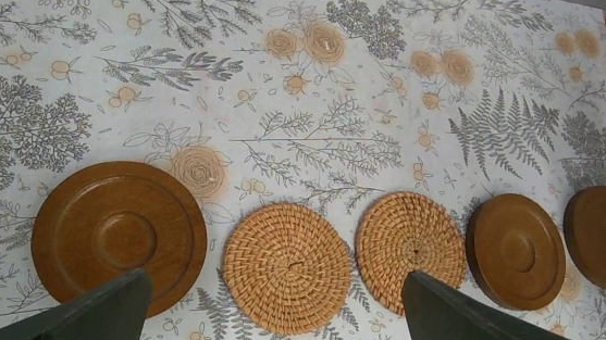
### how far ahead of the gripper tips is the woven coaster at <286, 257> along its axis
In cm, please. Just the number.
10

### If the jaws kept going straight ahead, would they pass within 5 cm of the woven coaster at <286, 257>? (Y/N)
N

